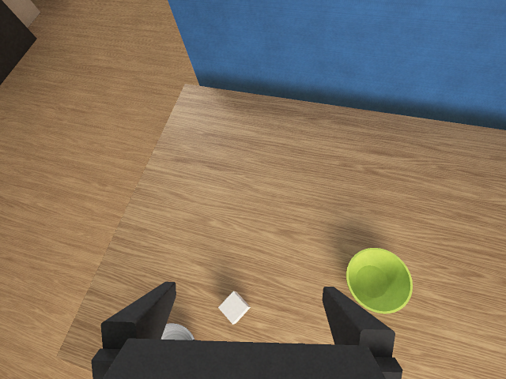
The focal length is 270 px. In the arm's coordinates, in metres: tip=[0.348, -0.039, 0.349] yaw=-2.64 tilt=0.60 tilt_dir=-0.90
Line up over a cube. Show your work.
Cube: pixel (234, 307)
Spot straight below the gripper: (271, 301)
Gap right in the image ≈ -0.056 m
Gap up in the image ≈ -0.010 m
Image right, in the arm's axes = (cos(yaw), sin(yaw)) = (cos(-2.64), sin(-2.64)) = (-0.877, -0.481)
Image up, in the arm's axes = (-sin(yaw), cos(yaw)) = (0.481, -0.877)
Move = gap right · image right + gap up · image up = -0.056 · (-0.877, -0.481) + (-0.010) · (0.481, -0.877) = (0.044, 0.036) m
Goal = tip + move = (0.348, -0.039) + (0.044, 0.036) = (0.392, -0.003) m
Distance to move = √(0.044² + 0.036²) = 0.057 m
Already lined up (within 0.02 m)? 0.057 ≥ 0.02, so no
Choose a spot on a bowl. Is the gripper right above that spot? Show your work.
Bowl: pixel (379, 280)
Spot straight below the gripper: (271, 301)
Gap right in the image ≈ 0.171 m
Gap up in the image ≈ 0.036 m
Image right, in the arm's axes = (cos(yaw), sin(yaw)) = (cos(-2.64), sin(-2.64)) = (-0.877, -0.481)
Image up, in the arm's axes = (-sin(yaw), cos(yaw)) = (0.481, -0.877)
Move = gap right · image right + gap up · image up = 0.171 · (-0.877, -0.481) + 0.036 · (0.481, -0.877) = (-0.133, -0.114) m
Goal = tip + move = (0.348, -0.039) + (-0.133, -0.114) = (0.215, -0.153) m
Distance to move = √((-0.133)² + (-0.114)²) = 0.175 m
Lined up (within 0.02 m)? 0.175 ≥ 0.02, so no
